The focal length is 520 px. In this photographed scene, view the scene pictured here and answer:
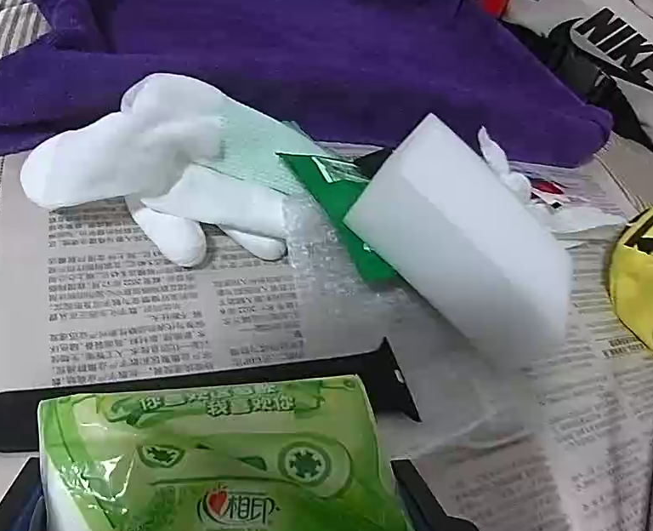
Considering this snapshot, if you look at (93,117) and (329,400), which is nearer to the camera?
(329,400)

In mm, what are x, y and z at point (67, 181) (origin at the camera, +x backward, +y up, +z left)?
(-158, 30, 85)

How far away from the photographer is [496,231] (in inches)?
6.72

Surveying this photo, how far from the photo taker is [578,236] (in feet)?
0.889

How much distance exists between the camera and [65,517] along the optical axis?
0.078 meters

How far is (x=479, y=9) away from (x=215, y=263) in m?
0.373

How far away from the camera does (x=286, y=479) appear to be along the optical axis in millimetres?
90

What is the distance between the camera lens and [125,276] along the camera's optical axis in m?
0.170

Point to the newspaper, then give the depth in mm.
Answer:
[143,299], 166 mm

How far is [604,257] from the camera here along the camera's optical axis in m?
0.275

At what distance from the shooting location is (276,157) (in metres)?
0.183

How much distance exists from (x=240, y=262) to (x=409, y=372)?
0.072 m

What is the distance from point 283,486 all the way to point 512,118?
0.851 feet

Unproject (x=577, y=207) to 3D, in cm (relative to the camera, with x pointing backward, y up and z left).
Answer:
(-25.1, 3.3, -13.3)

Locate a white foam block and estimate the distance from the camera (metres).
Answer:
(466, 233), 0.163 metres

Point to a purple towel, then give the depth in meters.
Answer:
[271, 38], 0.315 meters

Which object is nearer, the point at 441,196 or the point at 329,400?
the point at 329,400

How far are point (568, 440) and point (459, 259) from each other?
8.6 centimetres

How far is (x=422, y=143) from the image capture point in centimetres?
17.3

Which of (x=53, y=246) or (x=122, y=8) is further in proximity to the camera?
(x=122, y=8)
